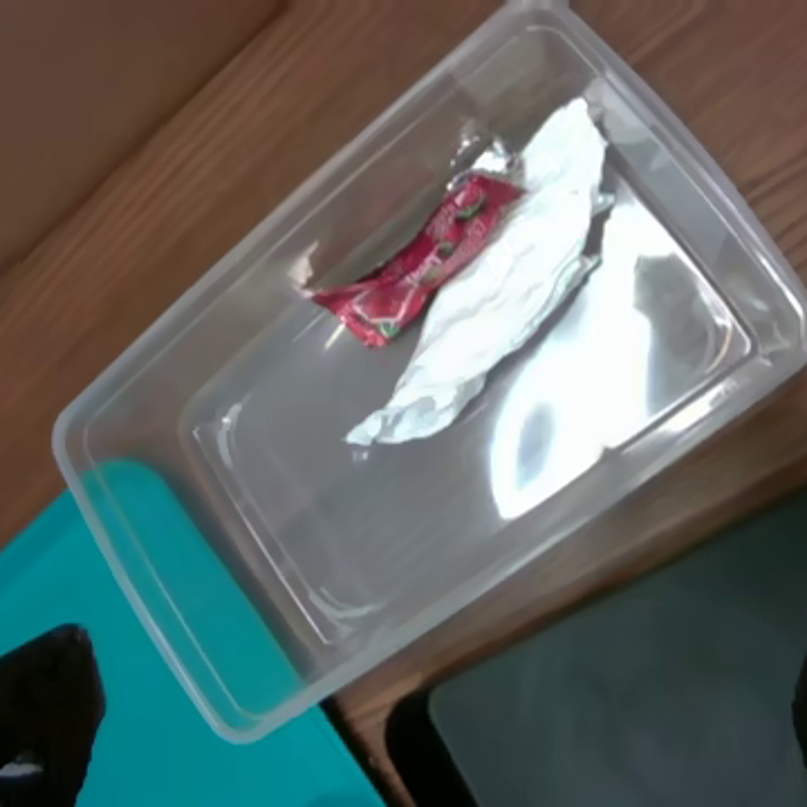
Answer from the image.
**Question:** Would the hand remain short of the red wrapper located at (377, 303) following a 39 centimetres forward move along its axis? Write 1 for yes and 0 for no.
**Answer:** 0

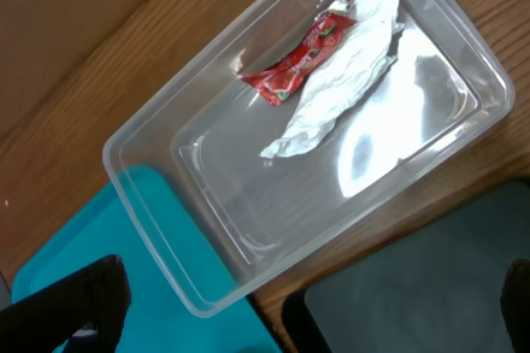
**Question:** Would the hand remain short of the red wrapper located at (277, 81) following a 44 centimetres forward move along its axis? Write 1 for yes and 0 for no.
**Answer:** 0

